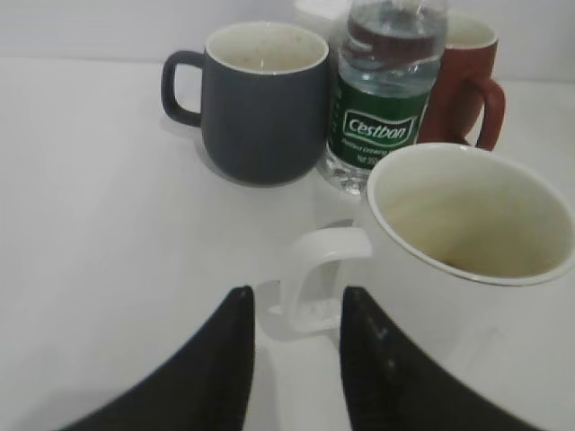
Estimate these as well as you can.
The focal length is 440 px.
Q1. With a gradient filter shading the lower part of the frame, which of the bottle at 392,47 or the dark grey mug receives heavier shading?
A1. the dark grey mug

Q2. In the camera view, does sliding the dark grey mug away from the cup mean moving it left or right?
A2. left

Q3. If the gripper moved sideways into the cup, which side of the gripper, right or left, would trail behind the contact, as the camera sees it?
A3. left

Q4. Loading items starting from the right side of the image, is the bottle at 392,47 loaded before or after the dark grey mug?
A4. before

